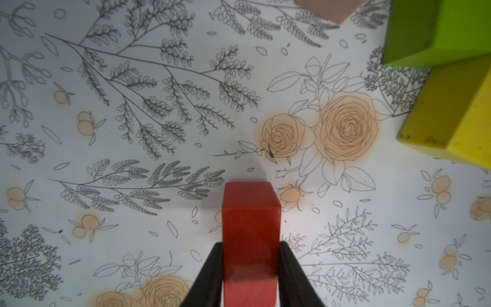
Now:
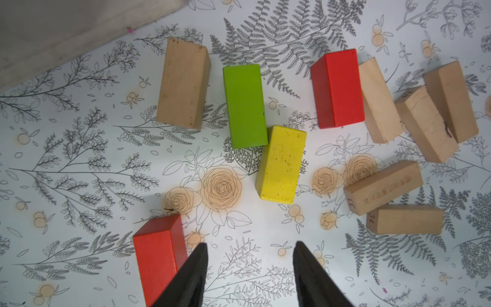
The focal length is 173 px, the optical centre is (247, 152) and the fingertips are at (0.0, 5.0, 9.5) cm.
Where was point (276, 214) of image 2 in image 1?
[413, 184]
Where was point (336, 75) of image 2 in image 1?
out of view
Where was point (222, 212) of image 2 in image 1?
[338, 165]
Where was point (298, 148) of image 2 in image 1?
out of view
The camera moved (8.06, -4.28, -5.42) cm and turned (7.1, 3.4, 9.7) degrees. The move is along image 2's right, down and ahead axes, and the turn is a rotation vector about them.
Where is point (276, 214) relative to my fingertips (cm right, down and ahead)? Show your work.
Same point in image 1: (413, 184)
Lens distortion: small
Corrected for the turn = (413, 184) rotated by (-7.1, -3.4, -9.7) degrees = (402, 177)
Disparity in x = 402 - 276 = 126 px
Pixels from centre = 402 - 247 = 155 px
Depth = (focal length × move right - pixels from centre × move ahead) / disparity = (173 × 8.06 - 155 × (-5.42)) / 126 = (1394.38 - (-840.1)) / 126 = 2234.48 / 126 = 17.7 cm
Right of the camera ≈ 2.9 cm
Down from the camera ≈ 5.9 cm
Offset = (right, down, depth) - fingertips = (2.9, 5.9, 17.7) - (0.0, 5.0, 9.5) = (2.9, 0.9, 8.2) cm
Is that point where the fingertips would close? no
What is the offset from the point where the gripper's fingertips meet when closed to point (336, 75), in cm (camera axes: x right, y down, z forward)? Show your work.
Same point in image 1: out of view, so can't triangulate
Estimated depth ≈ 14.5 cm
Right of the camera ≈ 7.5 cm
Down from the camera ≈ -6.1 cm
Offset = (right, down, depth) - fingertips = (7.5, -6.1, 14.5) - (0.0, 5.0, 9.5) = (7.5, -11.1, 5.0) cm
Is that point where the fingertips would close? no
